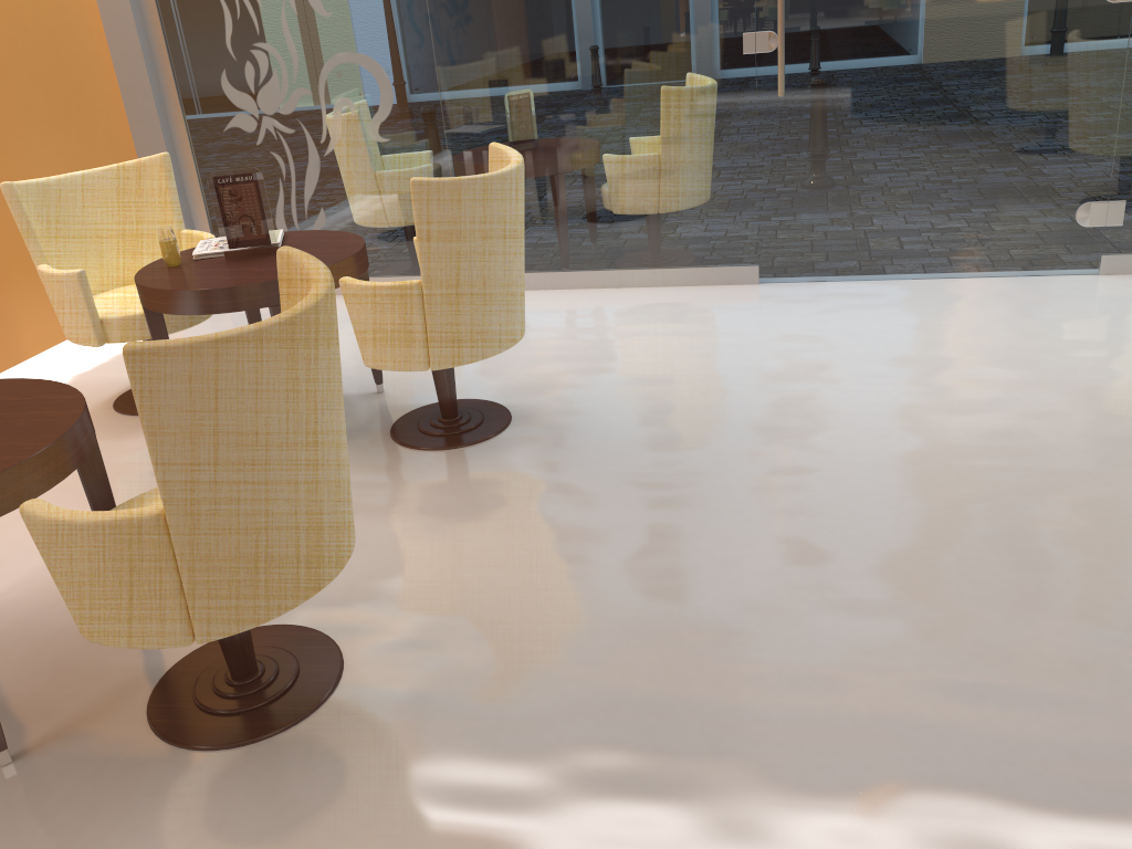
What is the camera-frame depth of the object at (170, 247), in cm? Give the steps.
Edge pixels: (164, 228), (175, 267)
Physical size across the view ≈ 15.6 cm
Size in the image = √((175 - 164)² + (267 - 228)²) = 41 px
Focal length ≈ 980 px
Depth = focal length × physical size / size in the image = 980 × 15.6 / 41 = 372.9 cm
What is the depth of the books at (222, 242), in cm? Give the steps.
Edge pixels: (193, 250), (282, 238)
Physical size across the view ≈ 36.9 cm
Size in the image = √((282 - 193)² + (250 - 238)²) = 90 px
Depth = focal length × physical size / size in the image = 980 × 36.9 / 90 = 401.8 cm
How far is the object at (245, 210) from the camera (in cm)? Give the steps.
Edge pixels: (236, 173), (248, 249)
Physical size across the view ≈ 29.6 cm
Size in the image = √((248 - 236)² + (249 - 173)²) = 77 px
Depth = focal length × physical size / size in the image = 980 × 29.6 / 77 = 376.7 cm
